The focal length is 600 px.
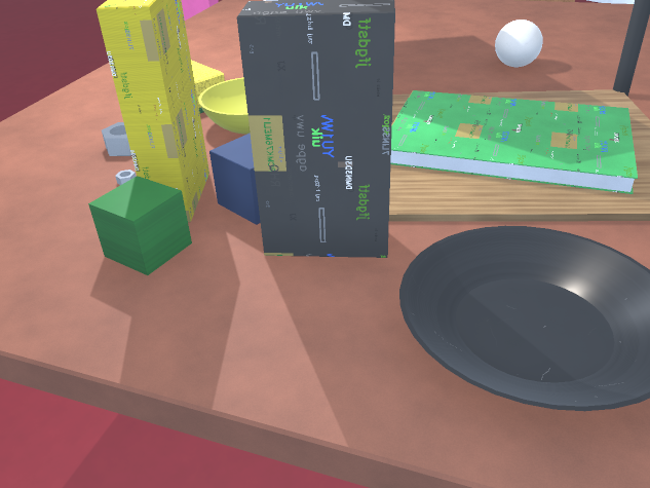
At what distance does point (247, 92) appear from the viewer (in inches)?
15.30

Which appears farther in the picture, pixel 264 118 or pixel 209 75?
pixel 209 75

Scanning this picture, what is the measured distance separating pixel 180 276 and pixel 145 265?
0.027 metres

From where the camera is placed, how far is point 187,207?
0.498 metres

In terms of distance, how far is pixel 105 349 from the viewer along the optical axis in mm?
386

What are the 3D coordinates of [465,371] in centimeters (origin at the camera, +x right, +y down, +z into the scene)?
(7.8, 7.0, 33.6)

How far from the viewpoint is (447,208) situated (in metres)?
0.499

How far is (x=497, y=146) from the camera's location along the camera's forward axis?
55.2 centimetres

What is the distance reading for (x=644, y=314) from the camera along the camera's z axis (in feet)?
1.238

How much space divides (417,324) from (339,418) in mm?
75

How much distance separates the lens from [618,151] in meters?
0.535

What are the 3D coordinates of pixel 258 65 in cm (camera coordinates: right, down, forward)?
(-4.2, -11.2, 37.8)

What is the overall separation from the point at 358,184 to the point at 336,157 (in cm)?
2.6

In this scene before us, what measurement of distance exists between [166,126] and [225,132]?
7.91 inches

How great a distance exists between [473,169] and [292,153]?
0.663 feet

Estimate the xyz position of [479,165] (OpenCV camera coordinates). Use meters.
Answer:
(0.136, -0.069, 0.538)

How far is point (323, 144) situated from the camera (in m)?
0.406

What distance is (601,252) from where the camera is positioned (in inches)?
16.45

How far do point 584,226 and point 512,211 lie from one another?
0.182 ft
